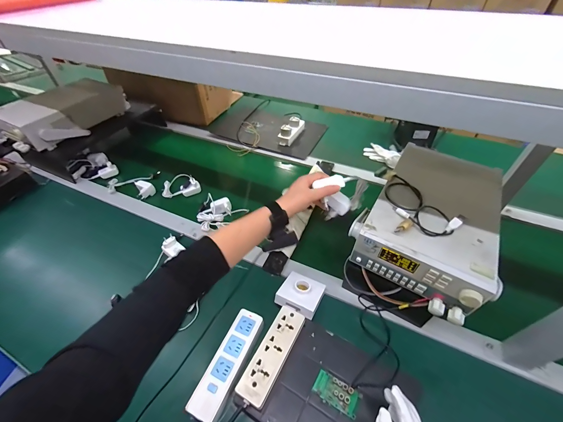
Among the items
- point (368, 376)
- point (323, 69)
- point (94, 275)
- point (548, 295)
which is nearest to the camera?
point (323, 69)

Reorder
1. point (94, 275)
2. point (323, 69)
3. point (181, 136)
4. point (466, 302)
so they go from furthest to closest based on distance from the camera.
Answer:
1. point (181, 136)
2. point (94, 275)
3. point (466, 302)
4. point (323, 69)

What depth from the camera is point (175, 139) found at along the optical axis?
3.802 feet

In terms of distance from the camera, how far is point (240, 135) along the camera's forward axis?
1.066 metres

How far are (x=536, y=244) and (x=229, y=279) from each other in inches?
31.45

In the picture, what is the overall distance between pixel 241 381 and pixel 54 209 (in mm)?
859

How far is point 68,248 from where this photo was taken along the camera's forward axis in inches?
33.49

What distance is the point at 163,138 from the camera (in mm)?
1132

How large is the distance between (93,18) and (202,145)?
573mm

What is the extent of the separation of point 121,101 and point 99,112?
0.307 feet

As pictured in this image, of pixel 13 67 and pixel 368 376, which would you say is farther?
pixel 13 67

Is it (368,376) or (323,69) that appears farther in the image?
(368,376)

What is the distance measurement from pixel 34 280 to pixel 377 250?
972mm

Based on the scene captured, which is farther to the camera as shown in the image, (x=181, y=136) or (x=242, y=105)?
(x=242, y=105)

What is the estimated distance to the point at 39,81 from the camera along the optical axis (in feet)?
5.240

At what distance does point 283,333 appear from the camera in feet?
1.604

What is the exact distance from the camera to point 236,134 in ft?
3.474

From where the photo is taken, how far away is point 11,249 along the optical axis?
2.502 ft

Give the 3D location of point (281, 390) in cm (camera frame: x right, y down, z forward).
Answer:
(0.0, 31.7, 45.2)

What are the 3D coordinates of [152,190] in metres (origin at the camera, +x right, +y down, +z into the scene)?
(-0.423, -0.067, 0.845)

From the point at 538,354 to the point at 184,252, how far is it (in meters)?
0.628

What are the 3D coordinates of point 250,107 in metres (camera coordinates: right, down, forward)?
(-0.157, -0.521, 1.295)

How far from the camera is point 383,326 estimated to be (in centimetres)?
54.3
